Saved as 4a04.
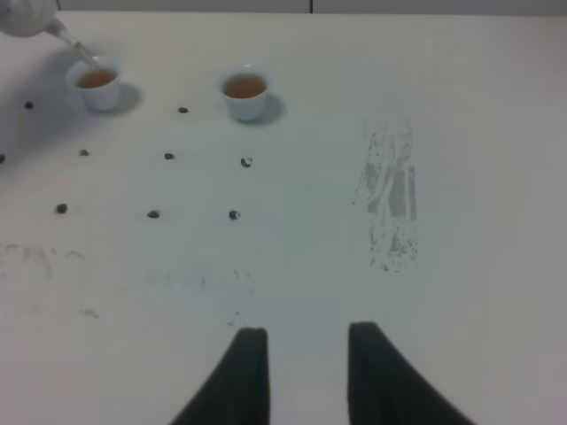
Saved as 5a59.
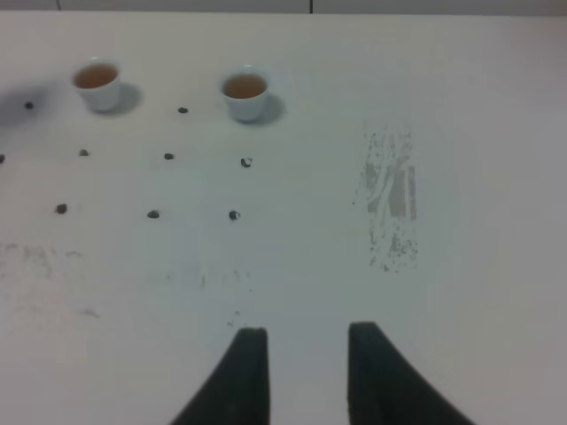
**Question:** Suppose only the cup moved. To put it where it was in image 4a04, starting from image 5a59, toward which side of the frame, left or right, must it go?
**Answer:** right

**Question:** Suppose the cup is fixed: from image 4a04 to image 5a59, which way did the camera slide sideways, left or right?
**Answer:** right

